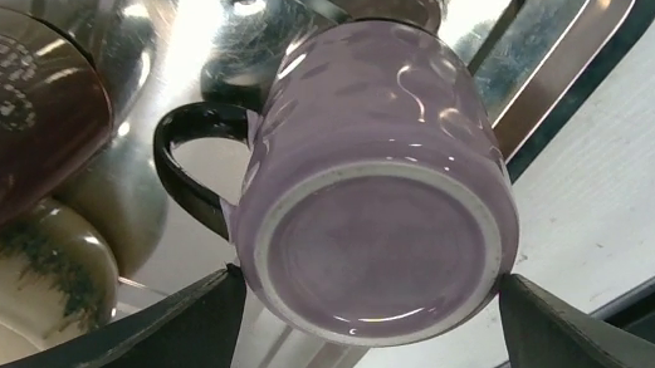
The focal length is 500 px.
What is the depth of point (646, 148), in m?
0.220
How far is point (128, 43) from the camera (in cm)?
18.6
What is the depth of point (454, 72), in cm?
15.5
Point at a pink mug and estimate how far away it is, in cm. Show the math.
Location: (372, 229)
Opposite edges: (238, 258), (489, 125)
Apparent size = √((489 - 238)² + (258 - 125)²) = 284 px
Physical size ≈ 8.0 cm
Distance from the camera = focal length × physical size / apparent size = 500 × 8.0 / 284 = 14.1 cm
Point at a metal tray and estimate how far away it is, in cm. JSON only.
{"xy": [185, 9], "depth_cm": 17.9}
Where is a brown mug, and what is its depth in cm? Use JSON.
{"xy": [49, 112], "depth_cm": 16.9}
